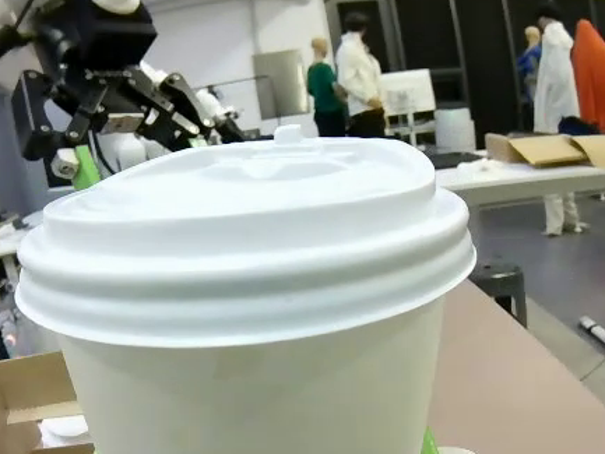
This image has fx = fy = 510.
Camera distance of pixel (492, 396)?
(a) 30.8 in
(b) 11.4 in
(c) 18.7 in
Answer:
c
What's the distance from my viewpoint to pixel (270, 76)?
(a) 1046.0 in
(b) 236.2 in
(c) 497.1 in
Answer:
b
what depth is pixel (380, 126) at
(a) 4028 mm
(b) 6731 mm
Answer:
a
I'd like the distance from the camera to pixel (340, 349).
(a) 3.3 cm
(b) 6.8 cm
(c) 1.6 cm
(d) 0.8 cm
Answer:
b
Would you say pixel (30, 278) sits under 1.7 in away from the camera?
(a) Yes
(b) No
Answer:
b
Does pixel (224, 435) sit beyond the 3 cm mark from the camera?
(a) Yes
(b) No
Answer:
a
